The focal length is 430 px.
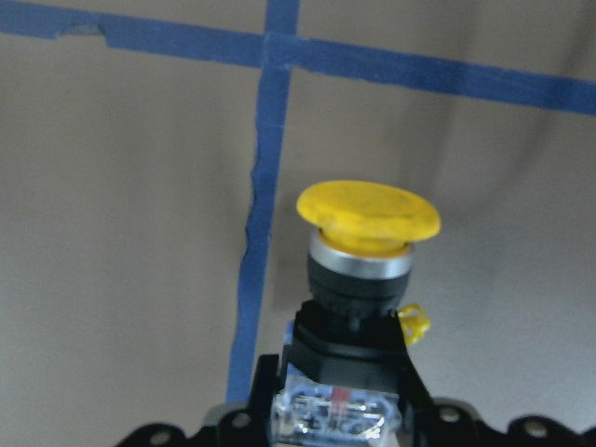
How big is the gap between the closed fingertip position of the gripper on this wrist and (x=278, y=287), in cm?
4.0

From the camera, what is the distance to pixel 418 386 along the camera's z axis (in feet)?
0.43

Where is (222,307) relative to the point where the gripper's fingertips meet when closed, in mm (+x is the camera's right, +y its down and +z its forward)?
(-42, -25, 9)

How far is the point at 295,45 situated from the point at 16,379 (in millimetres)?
184

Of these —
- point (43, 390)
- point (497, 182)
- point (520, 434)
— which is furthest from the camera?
point (43, 390)

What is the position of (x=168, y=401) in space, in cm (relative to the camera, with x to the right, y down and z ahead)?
(-5.8, 7.8, 19.0)

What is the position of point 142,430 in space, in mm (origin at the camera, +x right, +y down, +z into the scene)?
(-38, 50, 105)

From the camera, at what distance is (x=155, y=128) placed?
14.4cm

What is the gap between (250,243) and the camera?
0.16 meters

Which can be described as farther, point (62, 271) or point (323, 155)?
point (62, 271)

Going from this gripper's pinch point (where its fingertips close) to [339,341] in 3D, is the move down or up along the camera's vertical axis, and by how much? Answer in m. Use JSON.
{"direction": "up", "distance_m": 0.025}

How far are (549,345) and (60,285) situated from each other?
193 millimetres

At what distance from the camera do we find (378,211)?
113 millimetres

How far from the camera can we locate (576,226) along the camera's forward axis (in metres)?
0.15

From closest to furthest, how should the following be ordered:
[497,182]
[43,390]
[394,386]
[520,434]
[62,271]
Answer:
[520,434] < [394,386] < [497,182] < [62,271] < [43,390]

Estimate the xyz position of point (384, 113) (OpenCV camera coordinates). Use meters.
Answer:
(0.027, -0.036, 0.138)

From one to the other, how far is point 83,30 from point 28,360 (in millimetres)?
139

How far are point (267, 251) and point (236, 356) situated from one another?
0.05 metres

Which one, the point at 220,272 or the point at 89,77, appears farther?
the point at 220,272

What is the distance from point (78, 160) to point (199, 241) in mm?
50

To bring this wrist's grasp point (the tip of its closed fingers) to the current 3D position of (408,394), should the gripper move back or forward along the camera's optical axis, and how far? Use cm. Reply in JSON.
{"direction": "back", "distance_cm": 3.4}

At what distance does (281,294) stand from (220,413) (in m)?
0.05

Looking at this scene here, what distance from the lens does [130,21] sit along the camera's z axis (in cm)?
13.2

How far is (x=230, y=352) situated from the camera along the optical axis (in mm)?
178

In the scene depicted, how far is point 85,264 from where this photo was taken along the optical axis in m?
0.17

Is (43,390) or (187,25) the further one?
(43,390)

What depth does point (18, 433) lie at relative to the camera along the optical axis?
0.20 meters
